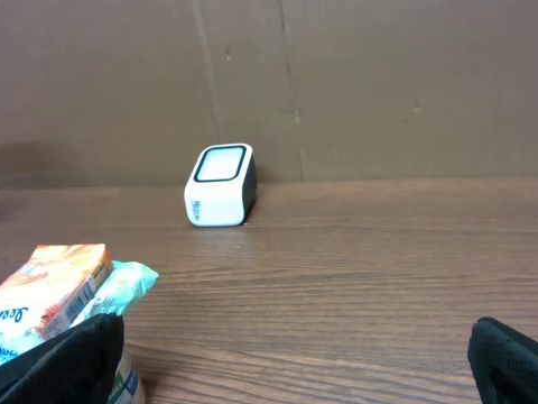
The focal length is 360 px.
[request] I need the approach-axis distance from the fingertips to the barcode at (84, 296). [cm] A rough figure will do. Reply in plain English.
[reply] The fingertips would draw level with the barcode at (84, 296) after a forward move of 11 centimetres.
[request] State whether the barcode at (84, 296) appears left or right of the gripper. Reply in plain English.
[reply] To grasp the barcode at (84, 296), the jaws have to slide left.
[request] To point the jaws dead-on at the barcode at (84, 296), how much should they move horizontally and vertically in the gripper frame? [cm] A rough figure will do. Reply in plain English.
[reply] The sideways and vertical offset from the gripper's axis to the barcode at (84, 296) is 14 centimetres to the left and 8 centimetres down.
